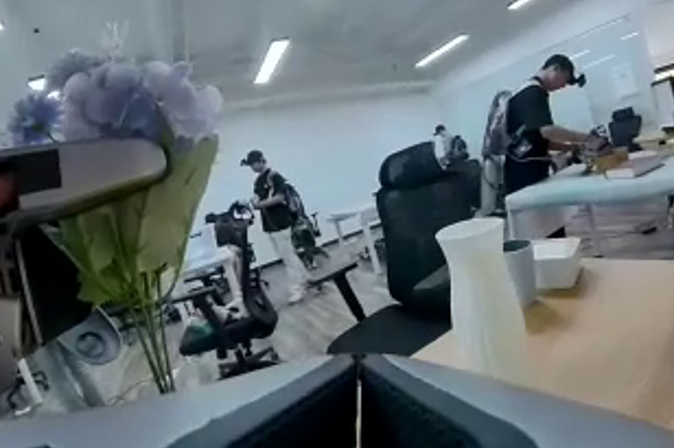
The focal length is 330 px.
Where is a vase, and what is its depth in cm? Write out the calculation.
Position in the image: (482, 296)
Edge pixels: (451, 307), (516, 297)
Apparent span = sqrt((516 - 451)**2 + (307 - 297)**2) = 66 px
Actual span ~ 7.5 cm
Depth = focal length * actual span / apparent span = 330 * 7.5 / 66 = 37.5 cm
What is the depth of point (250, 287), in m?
1.859
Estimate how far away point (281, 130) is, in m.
5.348
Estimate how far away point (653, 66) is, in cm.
350.2
